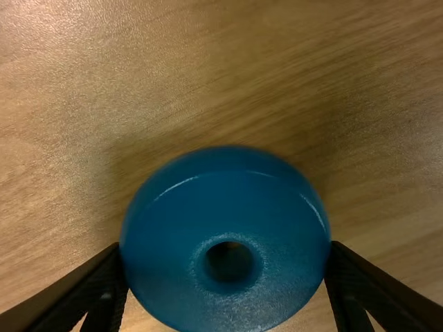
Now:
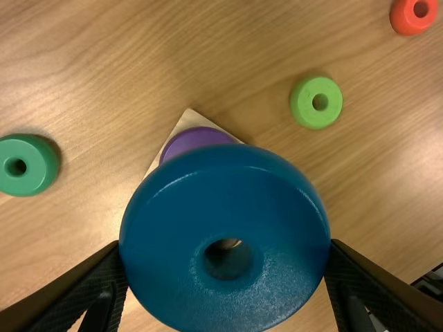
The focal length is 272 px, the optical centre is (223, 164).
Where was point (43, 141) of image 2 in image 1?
out of view
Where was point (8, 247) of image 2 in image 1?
out of view
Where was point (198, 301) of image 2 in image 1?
moved
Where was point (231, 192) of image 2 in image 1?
moved
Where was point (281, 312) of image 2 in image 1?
moved
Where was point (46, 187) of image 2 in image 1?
out of view
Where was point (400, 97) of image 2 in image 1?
out of view
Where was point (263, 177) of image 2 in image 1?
moved
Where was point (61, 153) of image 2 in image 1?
out of view
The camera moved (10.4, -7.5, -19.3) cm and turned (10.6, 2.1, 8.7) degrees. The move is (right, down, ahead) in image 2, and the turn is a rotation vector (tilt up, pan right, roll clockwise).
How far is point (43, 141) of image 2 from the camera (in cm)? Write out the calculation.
Same point in image 1: out of view, so can't triangulate
Depth ~ 25.0 cm
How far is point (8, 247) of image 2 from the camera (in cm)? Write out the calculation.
Same point in image 1: out of view, so can't triangulate
Depth ~ 26.5 cm
